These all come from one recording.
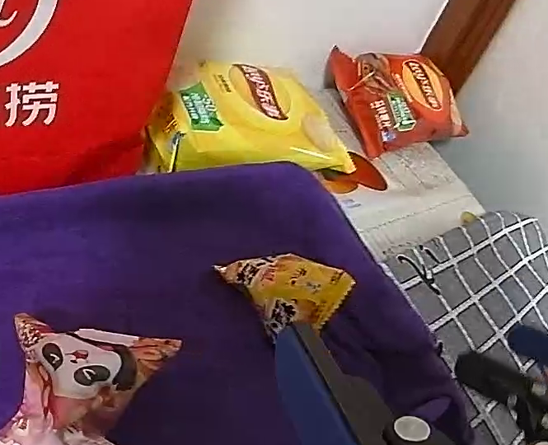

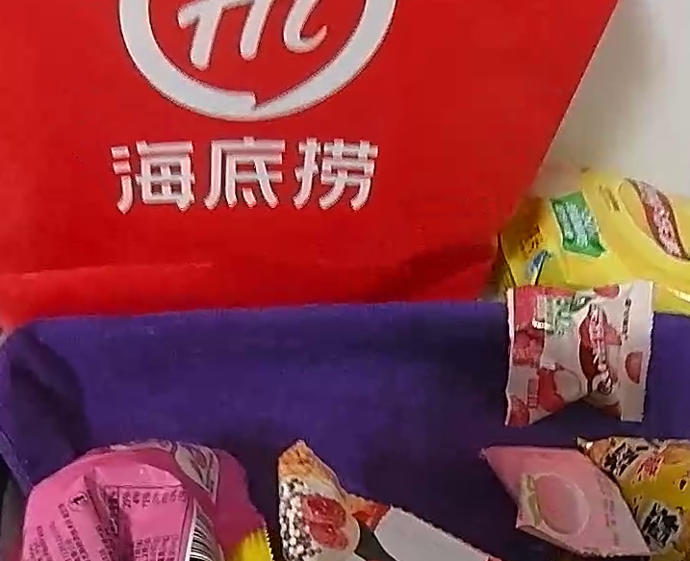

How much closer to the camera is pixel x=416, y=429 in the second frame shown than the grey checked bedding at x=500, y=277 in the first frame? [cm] 22.1 cm.
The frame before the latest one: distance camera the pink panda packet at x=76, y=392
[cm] 18.3 cm.
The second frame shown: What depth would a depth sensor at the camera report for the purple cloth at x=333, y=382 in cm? 24.4 cm.
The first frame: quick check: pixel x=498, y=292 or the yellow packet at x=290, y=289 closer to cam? The yellow packet at x=290, y=289.
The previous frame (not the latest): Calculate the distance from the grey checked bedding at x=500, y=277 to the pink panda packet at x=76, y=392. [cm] 40.7 cm.
